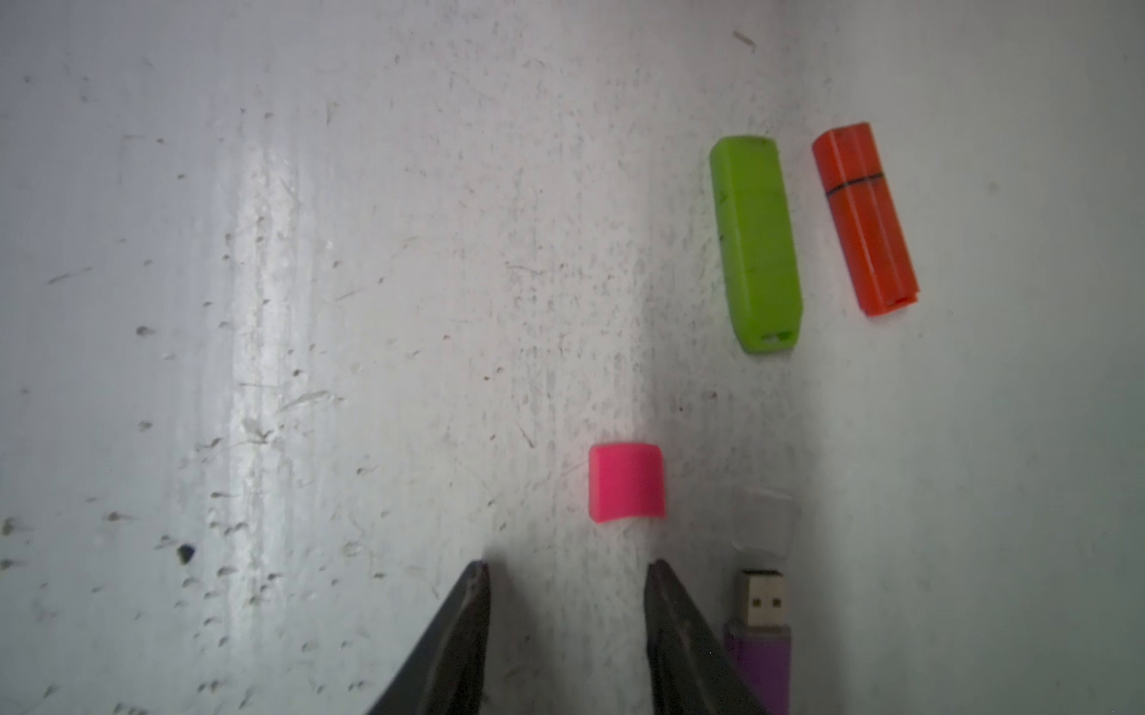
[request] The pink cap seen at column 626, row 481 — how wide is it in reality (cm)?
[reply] It's about 1.9 cm across.
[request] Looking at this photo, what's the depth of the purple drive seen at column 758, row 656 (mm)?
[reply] The depth is 105 mm.
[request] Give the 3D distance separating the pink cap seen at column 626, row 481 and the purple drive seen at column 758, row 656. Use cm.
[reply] About 5.6 cm apart.
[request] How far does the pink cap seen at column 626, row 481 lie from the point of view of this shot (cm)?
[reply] The pink cap seen at column 626, row 481 sits about 10.1 cm away.
